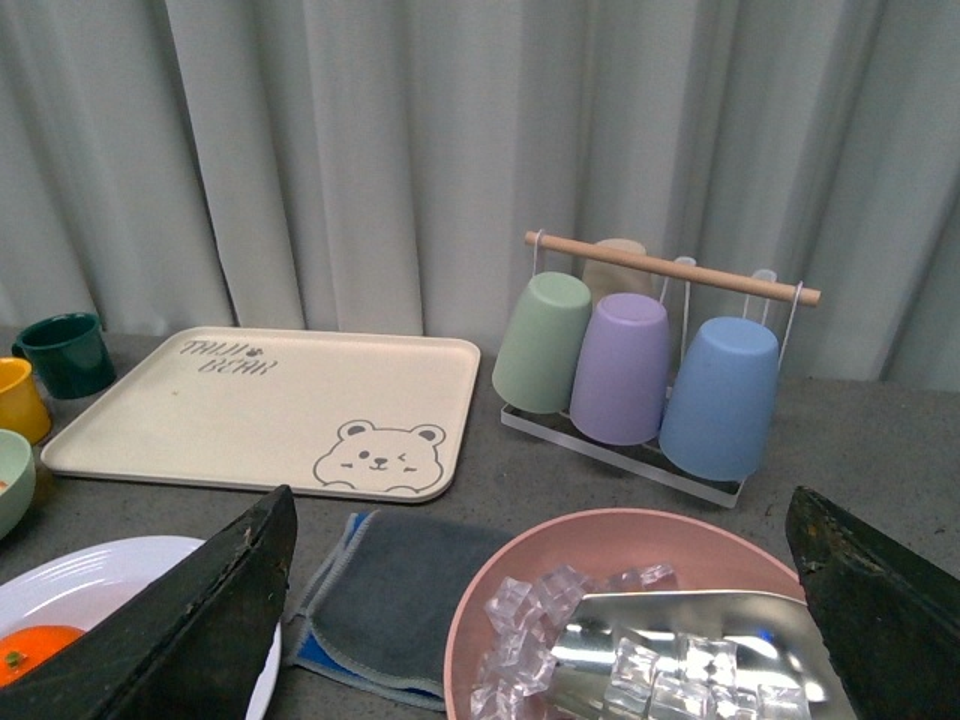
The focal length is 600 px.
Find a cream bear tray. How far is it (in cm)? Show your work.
Position in the image: (324, 413)
Opposite edges: (96, 401), (463, 422)
Apparent span = √((463 − 96)² + (422 − 401)²) = 368 px
Actual span ≈ 38.7 cm
Distance from the camera = focal length × actual span / apparent span = 600 × 38.7 / 368 = 63.1 cm
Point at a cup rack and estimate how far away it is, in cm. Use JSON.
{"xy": [645, 461], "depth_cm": 52.1}
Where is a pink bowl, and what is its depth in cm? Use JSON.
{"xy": [605, 543], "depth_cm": 35.9}
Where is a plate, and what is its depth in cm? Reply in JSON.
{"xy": [81, 585], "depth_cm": 40.6}
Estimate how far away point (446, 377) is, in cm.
67.0
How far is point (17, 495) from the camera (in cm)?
46.3
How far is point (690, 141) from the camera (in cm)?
57.7
